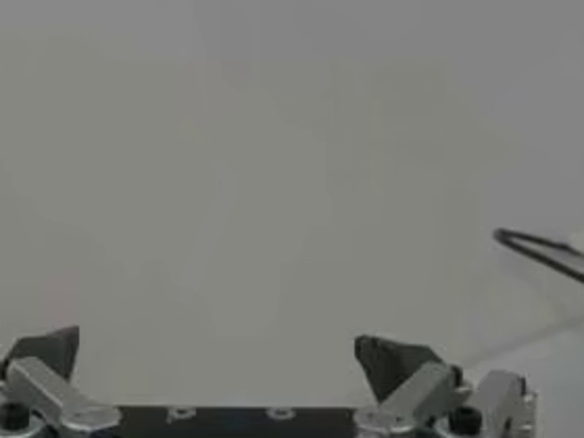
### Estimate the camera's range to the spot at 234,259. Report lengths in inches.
26.3 inches from the camera.

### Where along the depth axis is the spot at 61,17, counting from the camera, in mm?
599 millimetres, roughly.

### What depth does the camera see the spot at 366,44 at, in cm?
About 63.1 centimetres from the camera.

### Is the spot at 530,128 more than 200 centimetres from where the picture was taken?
no

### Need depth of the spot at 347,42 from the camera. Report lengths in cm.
Close to 62.9 centimetres.

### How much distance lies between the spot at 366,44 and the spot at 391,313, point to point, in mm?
They're about 259 millimetres apart.

